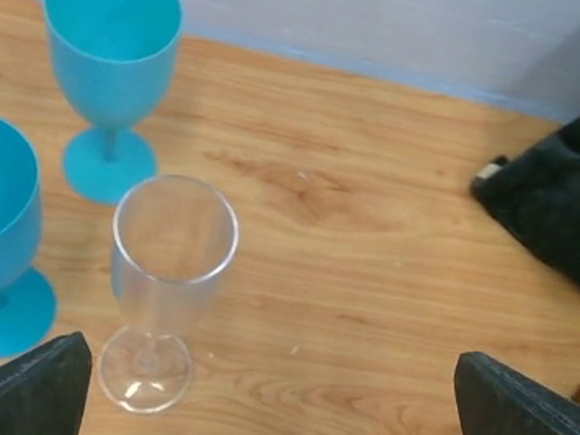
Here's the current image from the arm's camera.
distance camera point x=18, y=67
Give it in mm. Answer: ~548 millimetres
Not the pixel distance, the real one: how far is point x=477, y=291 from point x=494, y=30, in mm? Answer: ~244 millimetres
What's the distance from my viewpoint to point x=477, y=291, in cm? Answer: ~55.7 centimetres
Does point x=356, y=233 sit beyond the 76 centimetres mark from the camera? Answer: nope
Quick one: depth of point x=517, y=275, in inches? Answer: ~22.7 inches
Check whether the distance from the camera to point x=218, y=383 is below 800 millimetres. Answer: yep
